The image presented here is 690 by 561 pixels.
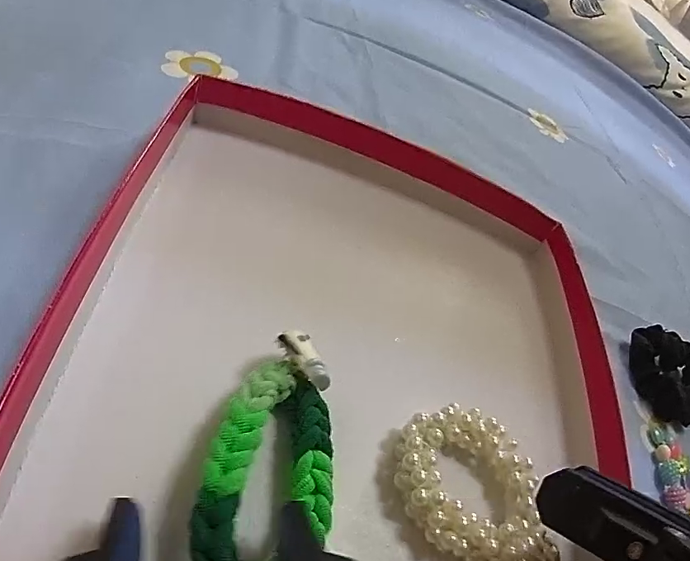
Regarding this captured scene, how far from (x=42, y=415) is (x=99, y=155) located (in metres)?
0.128

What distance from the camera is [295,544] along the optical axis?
93mm

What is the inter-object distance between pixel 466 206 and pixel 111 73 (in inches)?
8.22

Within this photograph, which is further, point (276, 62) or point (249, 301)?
point (276, 62)

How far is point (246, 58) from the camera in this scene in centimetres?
31.0

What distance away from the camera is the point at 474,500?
166 mm

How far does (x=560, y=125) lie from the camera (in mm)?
463

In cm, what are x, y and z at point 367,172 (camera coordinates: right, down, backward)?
(1.4, -5.6, -26.3)

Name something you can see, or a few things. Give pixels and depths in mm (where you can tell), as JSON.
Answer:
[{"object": "red-rimmed tray", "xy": [35, 371], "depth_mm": 114}, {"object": "green braided bracelet", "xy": [261, 478]}, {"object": "pearl bracelet", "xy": [466, 482]}]

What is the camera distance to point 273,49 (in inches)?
13.05

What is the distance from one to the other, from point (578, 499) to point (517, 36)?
2.232ft

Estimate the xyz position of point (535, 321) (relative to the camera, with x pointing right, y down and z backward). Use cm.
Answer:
(9.9, 1.7, -25.0)

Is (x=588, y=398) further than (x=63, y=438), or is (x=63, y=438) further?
(x=588, y=398)

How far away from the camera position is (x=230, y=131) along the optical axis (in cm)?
24.8

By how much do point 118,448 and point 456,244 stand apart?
19.1 cm

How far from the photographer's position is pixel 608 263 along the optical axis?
13.06 inches

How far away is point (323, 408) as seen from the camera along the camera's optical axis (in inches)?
5.94

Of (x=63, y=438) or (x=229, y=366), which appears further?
(x=229, y=366)
